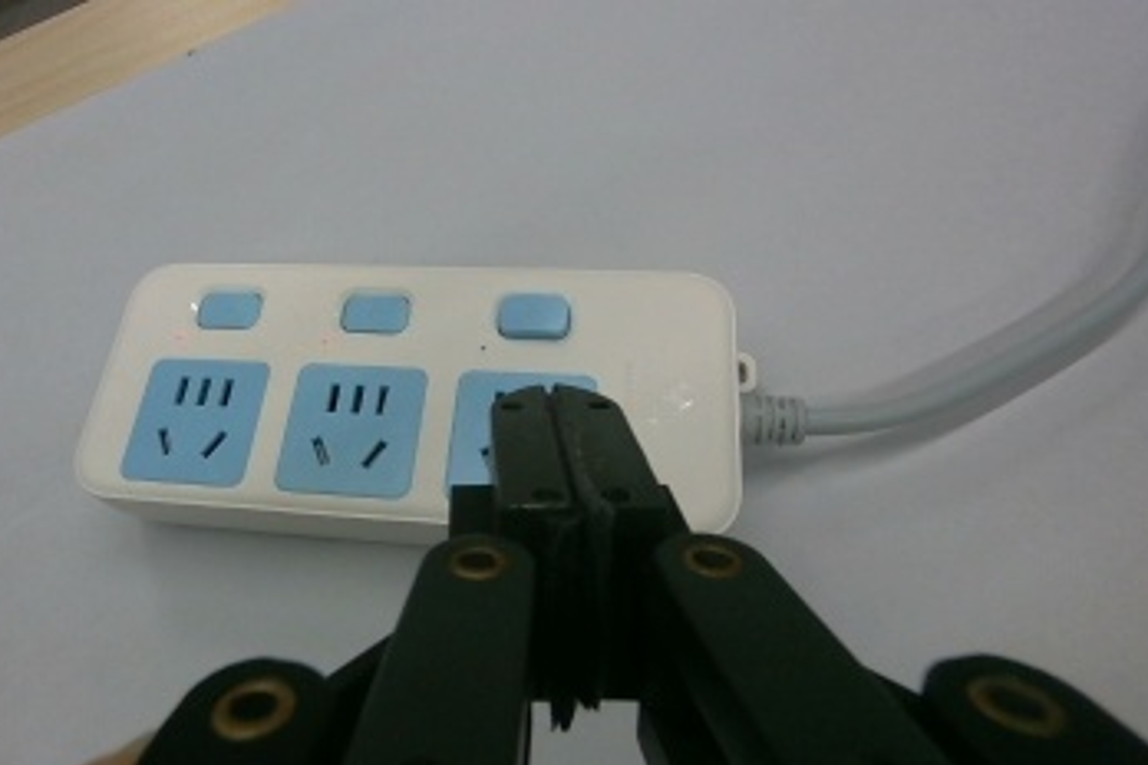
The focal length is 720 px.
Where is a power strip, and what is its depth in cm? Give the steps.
Position in the image: (410, 397)
Edge pixels: (409, 542), (415, 268)
Span in pixels = √((415 − 409)² + (542 − 268)²) = 274 px
Actual span ≈ 7.2 cm
Depth = focal length × actual span / span in pixels = 720 × 7.2 / 274 = 18.9 cm
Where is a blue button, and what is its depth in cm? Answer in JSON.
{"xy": [232, 308], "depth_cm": 19.6}
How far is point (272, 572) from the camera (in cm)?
19.5
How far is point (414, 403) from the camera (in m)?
0.177
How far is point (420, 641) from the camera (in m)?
0.061
